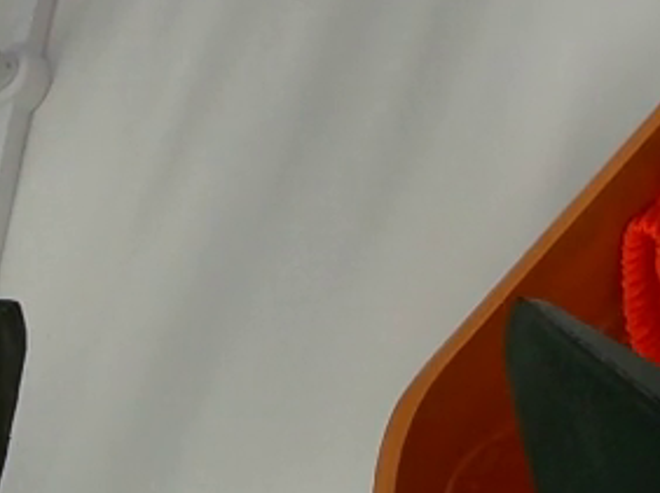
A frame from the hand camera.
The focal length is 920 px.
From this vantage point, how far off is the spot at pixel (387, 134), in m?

0.555 m.

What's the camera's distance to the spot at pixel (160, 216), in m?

0.615 m.

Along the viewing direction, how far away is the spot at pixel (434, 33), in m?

0.567 m.

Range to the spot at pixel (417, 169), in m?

0.537 m.

